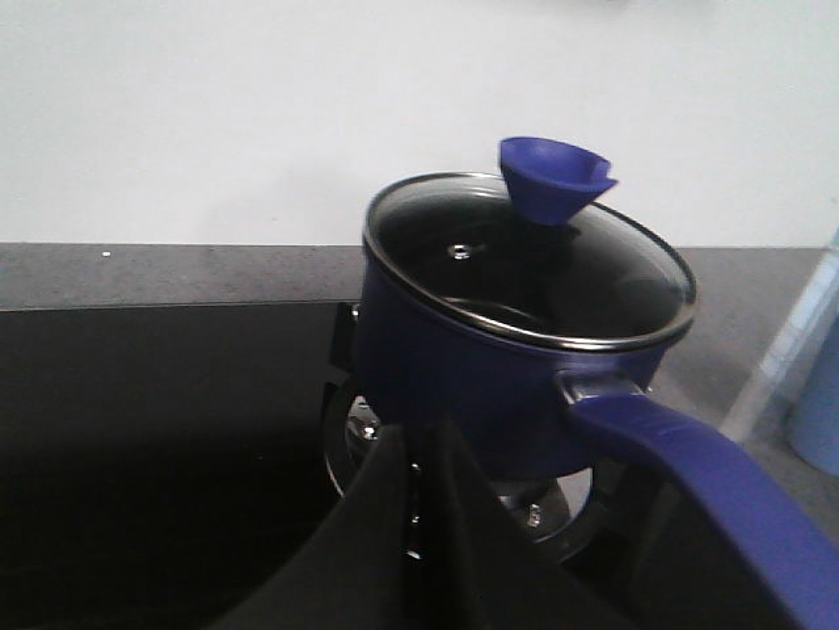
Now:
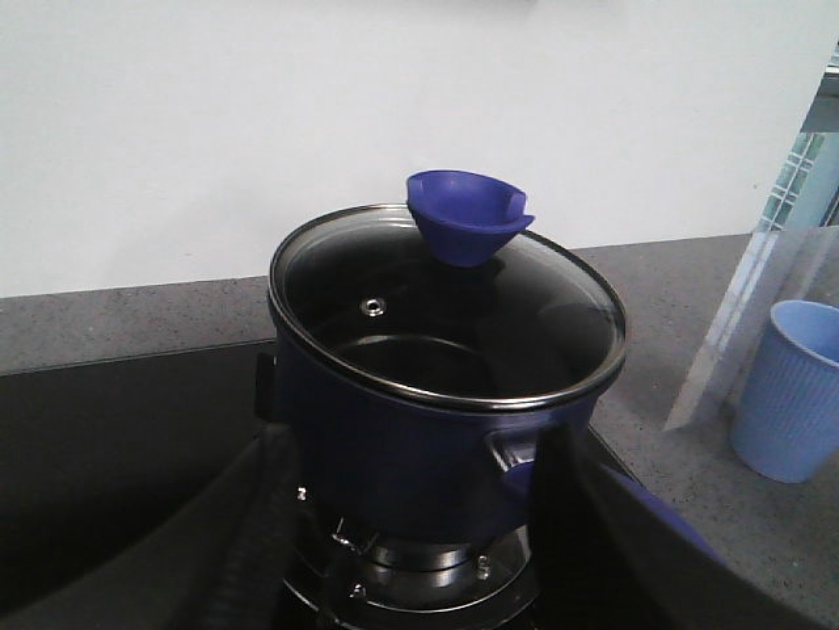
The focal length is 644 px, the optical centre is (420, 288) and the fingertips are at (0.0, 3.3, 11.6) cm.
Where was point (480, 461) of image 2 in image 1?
[547, 397]
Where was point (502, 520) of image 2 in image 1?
[561, 462]
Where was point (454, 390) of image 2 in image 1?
[528, 327]
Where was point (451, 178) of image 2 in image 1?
[540, 144]
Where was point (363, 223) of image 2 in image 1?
[451, 189]
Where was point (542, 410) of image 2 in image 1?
[609, 353]
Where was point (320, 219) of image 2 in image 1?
[412, 180]
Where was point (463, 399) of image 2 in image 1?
[536, 335]
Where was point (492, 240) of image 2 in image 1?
[575, 197]
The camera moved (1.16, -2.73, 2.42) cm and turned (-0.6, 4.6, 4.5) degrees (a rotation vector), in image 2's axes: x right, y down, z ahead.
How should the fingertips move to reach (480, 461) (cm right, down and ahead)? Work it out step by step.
Match in image 1: (547, 397)
Lens distortion: small
Corrected for the turn = (547, 397) rotated by (0.6, -4.6, -4.5) degrees = (502, 381)
Parallax in y = 381 - 461 = -80 px
Pixels from centre = 381 - 288 = 93 px
Depth = (focal length × move down - pixels from centre × move ahead) / parallax = (644 × (-2.73) - 93 × 2.42) / (-80) = (-1758.12 - 225.06) / (-80) = -1983.18 / (-80) = 24.8 cm
Right of the camera = (x - centre x) × depth / focal length = (480 - 420) × 24.8 / 644 = 2.3 cm
Down from the camera = (y - centre y) × depth / focal length = (461 - 288) × 24.8 / 644 = 6.7 cm
Offset = (right, down, depth) - fingertips = (2.3, 6.7, 24.8) - (0.0, 3.3, 11.6) = (2.3, 3.4, 13.2) cm
Would the fingertips close on that exact spot? no
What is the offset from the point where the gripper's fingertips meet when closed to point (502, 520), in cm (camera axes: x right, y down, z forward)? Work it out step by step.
Match in image 1: (561, 462)
Lens distortion: small
Corrected for the turn = (561, 462) rotated by (0.6, -4.6, -4.5) degrees = (520, 443)
Parallax in y = 443 - 520 = -77 px
Pixels from centre = 443 - 288 = 155 px
Depth = (focal length × move down - pixels from centre × move ahead) / parallax = (644 × (-2.73) - 155 × 2.42) / (-77) = (-1758.12 - 375.1) / (-77) = -2133.22 / (-77) = 27.7 cm
Right of the camera = (x - centre x) × depth / focal length = (502 - 420) × 27.7 / 644 = 3.5 cm
Down from the camera = (y - centre y) × depth / focal length = (520 - 288) × 27.7 / 644 = 10.0 cm
Offset = (right, down, depth) - fingertips = (3.5, 10.0, 27.7) - (0.0, 3.3, 11.6) = (3.5, 6.7, 16.1) cm
Would the fingertips close on that exact spot? no
